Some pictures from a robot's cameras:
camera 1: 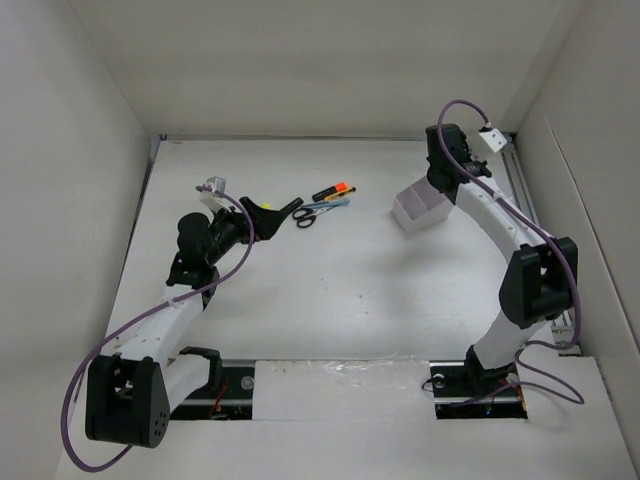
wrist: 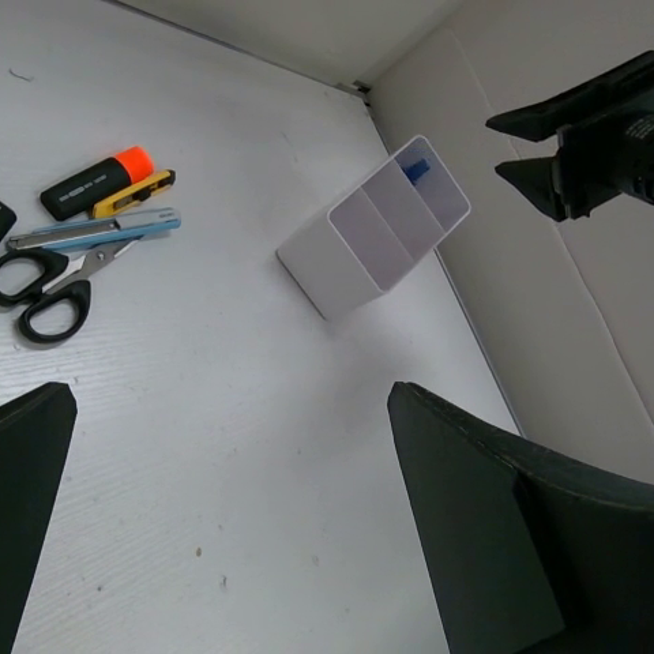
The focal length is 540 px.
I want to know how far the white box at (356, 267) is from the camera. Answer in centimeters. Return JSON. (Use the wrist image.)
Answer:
{"answer_cm": 48.9}
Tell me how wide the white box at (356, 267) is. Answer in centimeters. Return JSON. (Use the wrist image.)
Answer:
{"answer_cm": 9.5}
